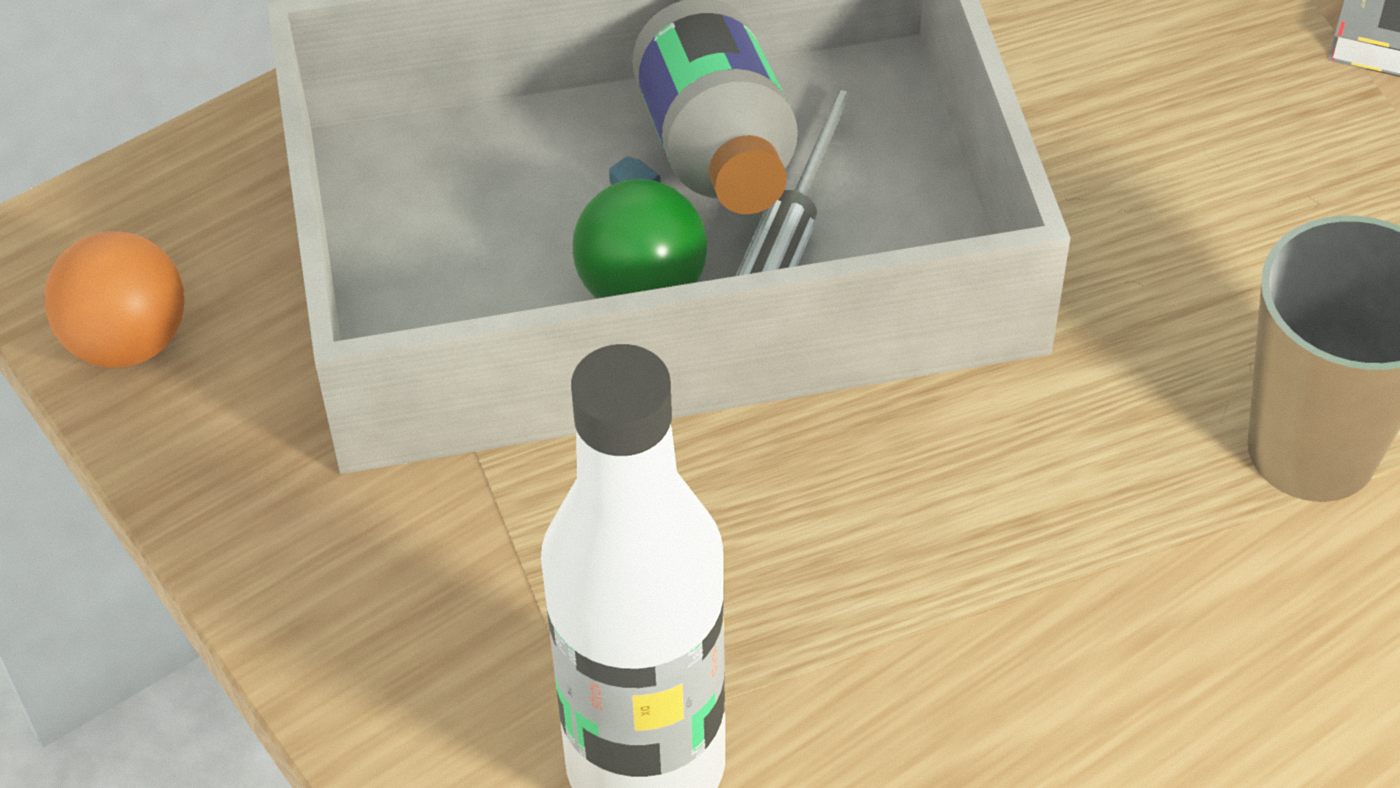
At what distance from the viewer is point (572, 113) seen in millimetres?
1119

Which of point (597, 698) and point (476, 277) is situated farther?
point (476, 277)

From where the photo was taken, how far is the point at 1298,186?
42.91 inches

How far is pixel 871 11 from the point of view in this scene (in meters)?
1.127

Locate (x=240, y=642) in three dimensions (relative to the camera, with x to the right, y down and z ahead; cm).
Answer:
(-17.8, 9.7, 95.7)

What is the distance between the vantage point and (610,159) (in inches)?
43.36

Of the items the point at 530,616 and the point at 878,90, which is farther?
the point at 878,90

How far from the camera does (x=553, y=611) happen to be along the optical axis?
0.814 m

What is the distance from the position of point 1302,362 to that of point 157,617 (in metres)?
1.220

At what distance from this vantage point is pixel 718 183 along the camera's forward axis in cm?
100.8

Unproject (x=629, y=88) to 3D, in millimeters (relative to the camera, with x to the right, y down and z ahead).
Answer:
(-32, -140, 1128)

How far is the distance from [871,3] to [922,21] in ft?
0.092

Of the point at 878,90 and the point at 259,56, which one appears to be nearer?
the point at 878,90

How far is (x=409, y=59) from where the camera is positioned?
109.4 cm

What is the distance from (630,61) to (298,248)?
174mm

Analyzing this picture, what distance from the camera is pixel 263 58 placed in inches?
62.67

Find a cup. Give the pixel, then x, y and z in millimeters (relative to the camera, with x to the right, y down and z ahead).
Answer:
[1313, 392], at (230, -1, 925)

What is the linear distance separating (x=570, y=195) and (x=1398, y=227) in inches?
14.05
